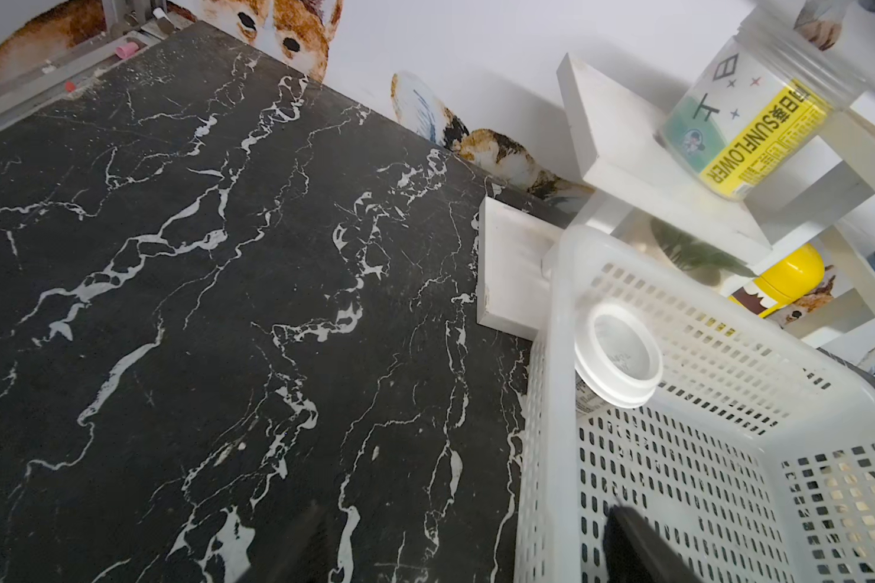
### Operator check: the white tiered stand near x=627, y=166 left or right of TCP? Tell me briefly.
My answer: right.

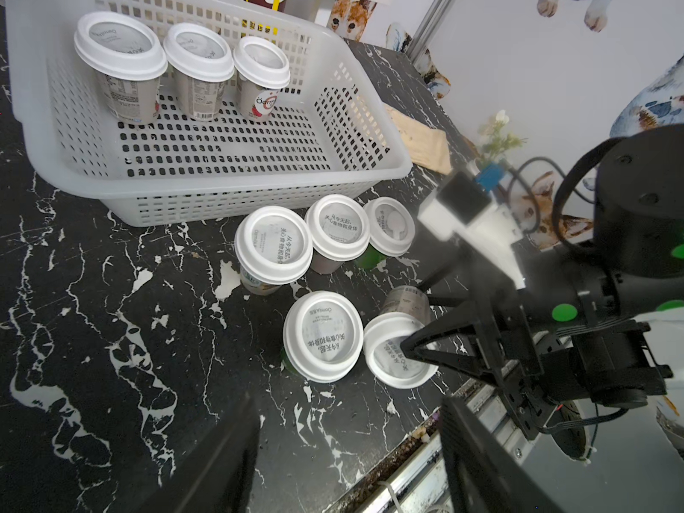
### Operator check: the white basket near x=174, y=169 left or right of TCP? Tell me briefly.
My answer: left.

